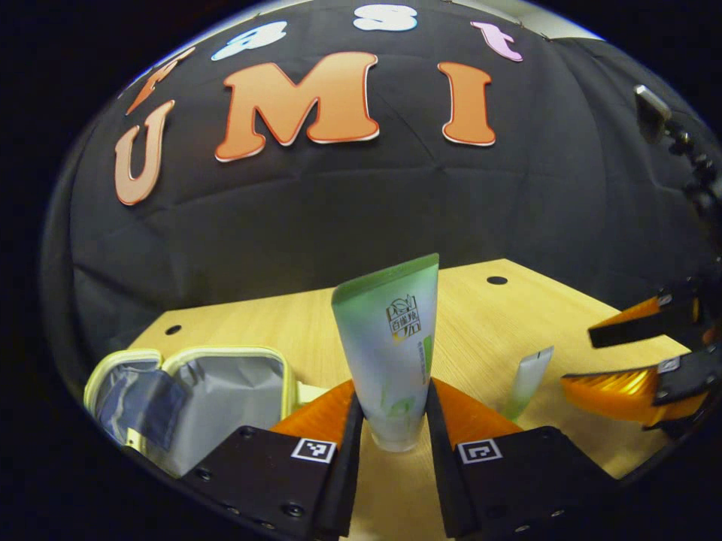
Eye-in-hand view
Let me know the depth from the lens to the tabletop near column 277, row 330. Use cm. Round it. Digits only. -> 47
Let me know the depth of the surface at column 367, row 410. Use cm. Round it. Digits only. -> 11
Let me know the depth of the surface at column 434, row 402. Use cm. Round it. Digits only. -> 10
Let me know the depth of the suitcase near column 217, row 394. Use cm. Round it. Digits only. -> 27
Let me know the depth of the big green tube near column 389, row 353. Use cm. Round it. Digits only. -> 9
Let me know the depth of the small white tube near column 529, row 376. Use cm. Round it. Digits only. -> 14
